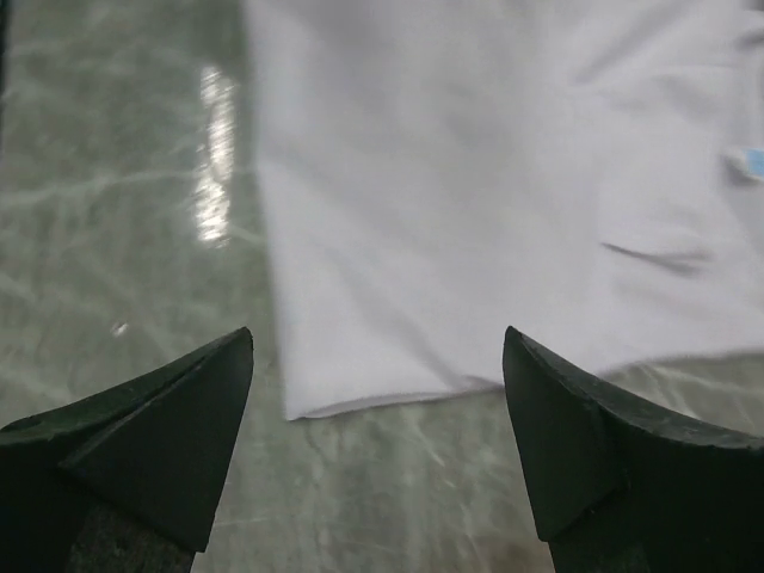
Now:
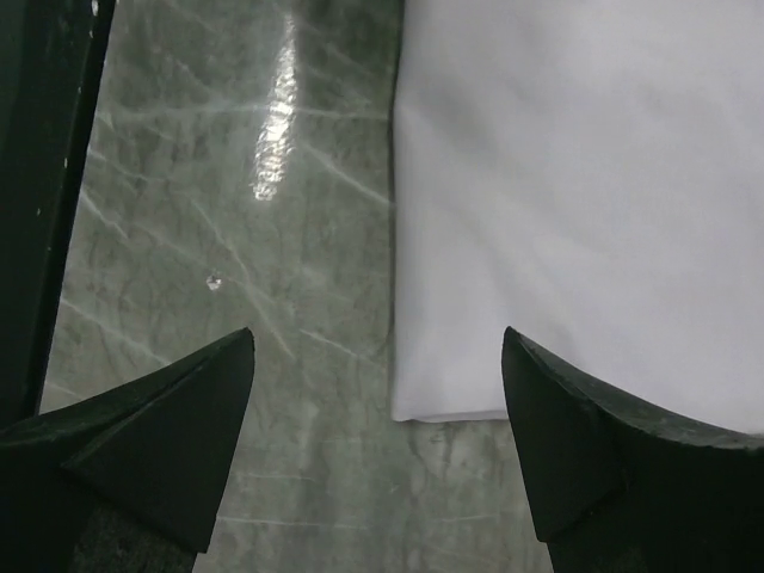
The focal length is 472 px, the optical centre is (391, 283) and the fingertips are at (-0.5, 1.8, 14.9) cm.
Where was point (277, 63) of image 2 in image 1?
[152, 138]
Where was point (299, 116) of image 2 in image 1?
[176, 179]
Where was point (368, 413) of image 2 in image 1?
[267, 419]
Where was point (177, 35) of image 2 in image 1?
[62, 124]
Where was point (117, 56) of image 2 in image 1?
[11, 147]
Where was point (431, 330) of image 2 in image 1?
[310, 339]
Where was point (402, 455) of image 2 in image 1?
[302, 449]
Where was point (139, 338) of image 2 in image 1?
[57, 386]
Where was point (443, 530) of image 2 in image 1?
[347, 508]
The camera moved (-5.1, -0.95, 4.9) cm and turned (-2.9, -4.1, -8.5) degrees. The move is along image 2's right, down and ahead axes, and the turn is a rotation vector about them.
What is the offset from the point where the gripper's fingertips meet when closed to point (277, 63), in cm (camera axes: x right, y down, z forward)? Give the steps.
In image 1: (152, 138)
Lens distortion: small
With the camera's turn undone = (152, 138) rotated by (2.9, 4.1, 8.5) degrees = (214, 85)
Parallax in x = 214 - 277 = -63 px
Pixels from centre = 214 - 391 = -177 px
Depth = (focal length × move right - pixels from centre × move ahead) / parallax = (472 × (-5.1) - (-177) × 4.9) / (-63) = (-2407.2 - (-867.3)) / (-63) = -1539.9 / (-63) = 24.4 cm
Right of the camera = (x - centre x) × depth / focal length = (277 - 391) × 24.4 / 472 = -5.9 cm
Down from the camera = (y - centre y) × depth / focal length = (63 - 283) × 24.4 / 472 = -11.4 cm
Offset = (right, down, depth) - fingertips = (-5.9, -11.4, 24.4) - (-0.5, 1.8, 14.9) = (-5.4, -13.2, 9.5) cm
If I closed now, would that point be between the fingertips? no
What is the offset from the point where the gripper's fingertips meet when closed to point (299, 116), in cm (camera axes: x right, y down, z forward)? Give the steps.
In image 1: (176, 179)
Lens distortion: small
With the camera's turn undone = (176, 179) rotated by (2.9, 4.1, 8.5) degrees = (232, 129)
Parallax in x = 232 - 299 = -67 px
Pixels from centre = 232 - 391 = -159 px
Depth = (focal length × move right - pixels from centre × move ahead) / parallax = (472 × (-5.1) - (-159) × 4.9) / (-67) = (-2407.2 - (-779.1)) / (-67) = -1628.1 / (-67) = 24.3 cm
Right of the camera = (x - centre x) × depth / focal length = (299 - 391) × 24.3 / 472 = -4.7 cm
Down from the camera = (y - centre y) × depth / focal length = (116 - 283) × 24.3 / 472 = -8.6 cm
Offset = (right, down, depth) - fingertips = (-4.7, -8.6, 24.3) - (-0.5, 1.8, 14.9) = (-4.2, -10.4, 9.4) cm
If I closed now, would that point be between the fingertips? no
